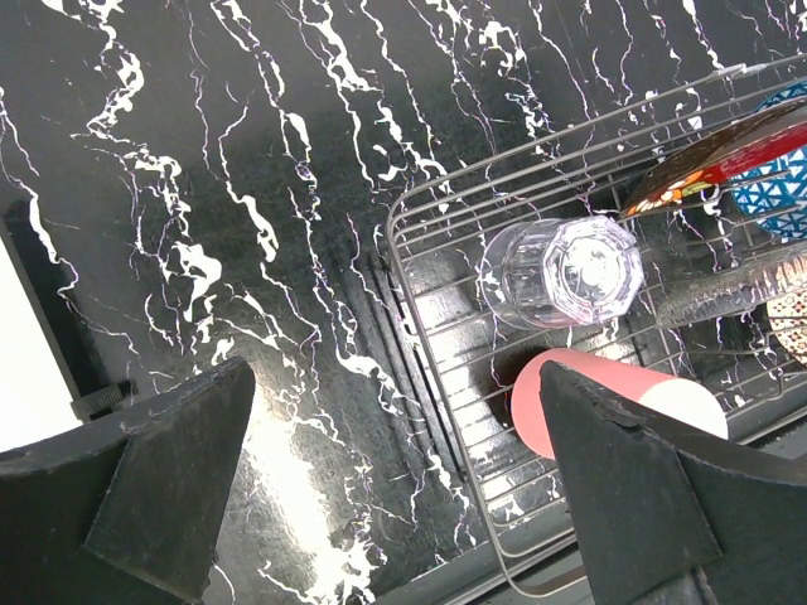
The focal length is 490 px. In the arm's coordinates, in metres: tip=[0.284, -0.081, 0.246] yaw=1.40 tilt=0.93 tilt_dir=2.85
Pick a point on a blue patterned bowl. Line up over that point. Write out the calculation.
Blue patterned bowl: pixel (786, 189)
Where the gripper would land: (349, 347)
Offset right in the picture ≈ 0.360 m
Offset up in the picture ≈ 0.138 m
Picture right, in the arm's axes = (cos(yaw), sin(yaw)) = (cos(1.40), sin(1.40)) = (0.170, 0.985)
Picture up, in the arm's axes = (-sin(yaw), cos(yaw)) = (-0.985, 0.170)
Move = offset right × picture right + offset up × picture up = 0.360 × (0.170, 0.985) + 0.138 × (-0.985, 0.170) = (-0.075, 0.378) m
Goal = tip + move = (0.284, -0.081) + (-0.075, 0.378) = (0.209, 0.297) m
Distance to move = √((-0.075)² + 0.378²) = 0.385 m
Lined up to begin with (within 0.02 m)? 0.385 ≥ 0.02, so no
